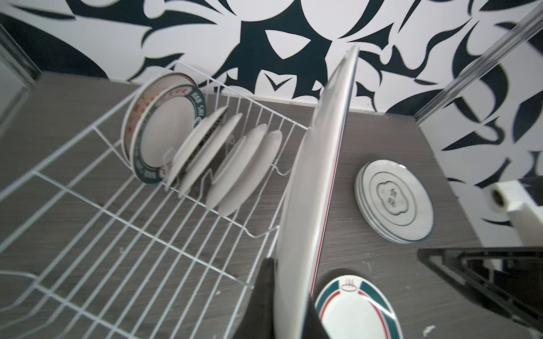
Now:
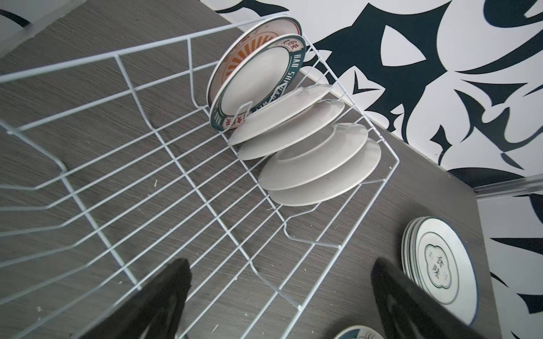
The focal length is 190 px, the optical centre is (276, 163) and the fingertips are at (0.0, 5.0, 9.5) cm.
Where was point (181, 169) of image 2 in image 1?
[136, 229]
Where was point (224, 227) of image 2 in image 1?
[190, 257]
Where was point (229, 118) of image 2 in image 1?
[163, 168]
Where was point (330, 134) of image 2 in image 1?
[241, 140]
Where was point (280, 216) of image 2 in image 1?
[237, 224]
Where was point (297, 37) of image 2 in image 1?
[180, 85]
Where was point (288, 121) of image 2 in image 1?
[202, 148]
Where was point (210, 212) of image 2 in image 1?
[174, 250]
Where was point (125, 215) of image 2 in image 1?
[102, 288]
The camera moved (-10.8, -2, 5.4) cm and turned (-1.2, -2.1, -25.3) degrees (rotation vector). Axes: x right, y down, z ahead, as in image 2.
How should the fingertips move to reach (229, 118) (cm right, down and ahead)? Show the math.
Match in image 1: (163, 168)
Lens distortion: small
Corrected for the turn = (163, 168) rotated by (1.2, 2.1, 25.3) degrees = (181, 118)
Shift in x = 181 − 229 = -48 px
Pixels from centre = 181 − 276 = -95 px
Depth = (focal length × move right − pixels from centre × move ahead) / shift = (190 × (-10.8) − (-95) × 5.4) / (-48) = (-2052 − (-513)) / (-48) = -1539 / (-48) = 32.1 cm
Right of the camera ≈ -8.0 cm
Down from the camera ≈ -7.1 cm
From the fingertips = (right, down, depth) − fingertips = (-8.0, -7.1, 32.1) − (0.0, 5.0, 9.5) = (-8.0, -12.1, 22.6) cm
Between the fingers? no
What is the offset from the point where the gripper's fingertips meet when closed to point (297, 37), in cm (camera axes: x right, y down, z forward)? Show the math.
Match in image 1: (180, 85)
Lens distortion: small
Corrected for the turn = (180, 85) rotated by (1.2, 2.1, 25.3) degrees = (230, 49)
Shift in x = 230 − 297 = -67 px
Pixels from centre = 230 − 276 = -46 px
Depth = (focal length × move right − pixels from centre × move ahead) / shift = (190 × (-10.8) − (-46) × 5.4) / (-67) = (-2052 − (-248.4)) / (-67) = -1803.6 / (-67) = 26.9 cm
Right of the camera ≈ 3.0 cm
Down from the camera ≈ -16.8 cm
From the fingertips = (right, down, depth) − fingertips = (3.0, -16.8, 26.9) − (0.0, 5.0, 9.5) = (3.0, -21.8, 17.4) cm
Between the fingers? no
